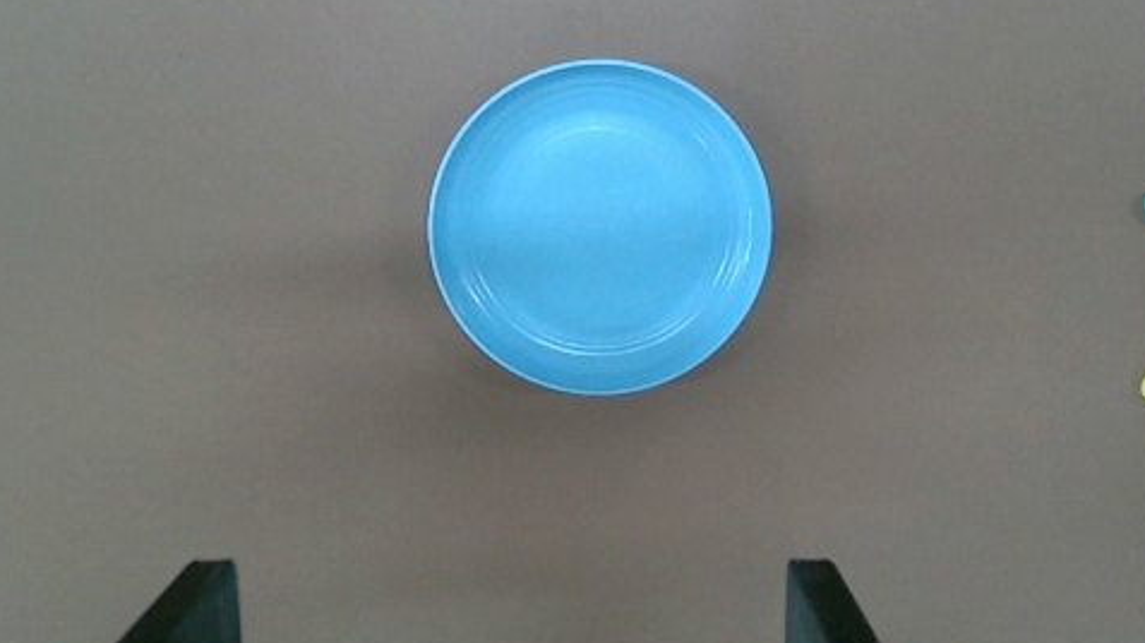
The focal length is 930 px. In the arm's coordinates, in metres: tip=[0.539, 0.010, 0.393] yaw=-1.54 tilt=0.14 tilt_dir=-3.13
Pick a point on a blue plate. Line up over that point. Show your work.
Blue plate: at (601, 195)
Where the gripper would land: (558, 184)
Offset right in the picture ≈ 0.026 m
Offset up in the picture ≈ -0.008 m
Picture right, in the arm's axes = (cos(yaw), sin(yaw)) = (cos(-1.54), sin(-1.54)) = (0.031, -1.000)
Picture up, in the arm's axes = (-sin(yaw), cos(yaw)) = (1.000, 0.031)
Move = offset right * picture right + offset up * picture up = 0.026 * (0.031, -1.000) + (-0.008) * (1.000, 0.031) = (-0.007, -0.026) m
Goal = tip + move = (0.539, 0.010) + (-0.007, -0.026) = (0.532, -0.016) m
Distance to move = sqrt((-0.007)^2 + (-0.026)^2) = 0.027 m
Already lined up (within 0.02 m)? 0.027 >= 0.02, so no
